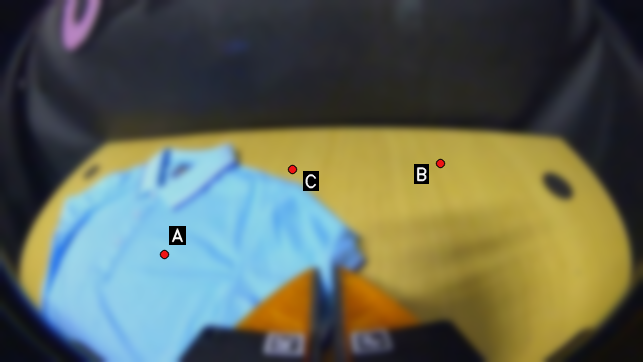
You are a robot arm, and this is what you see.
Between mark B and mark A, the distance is 31.5 cm.
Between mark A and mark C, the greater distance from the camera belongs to mark C.
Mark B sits 23.7 cm from the camera.
